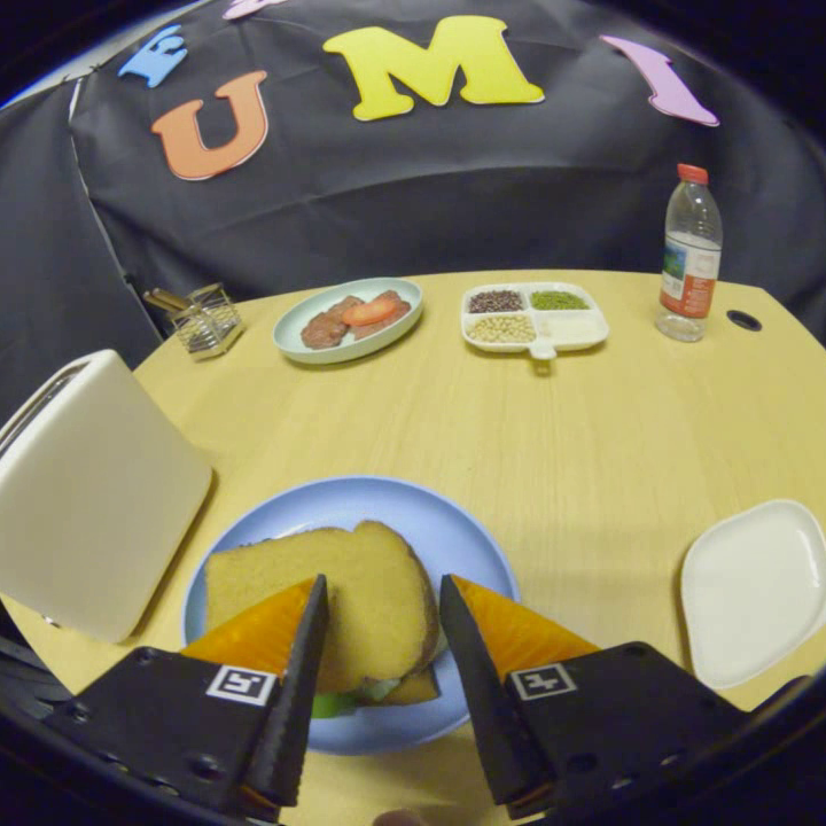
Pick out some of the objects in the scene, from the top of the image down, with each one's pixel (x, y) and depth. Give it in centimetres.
1. wire basket: [211, 324]; 48.8 cm
2. meat slice: [326, 329]; 45.9 cm
3. white divided tray: [554, 332]; 35.3 cm
4. blue plate: [444, 537]; 20.7 cm

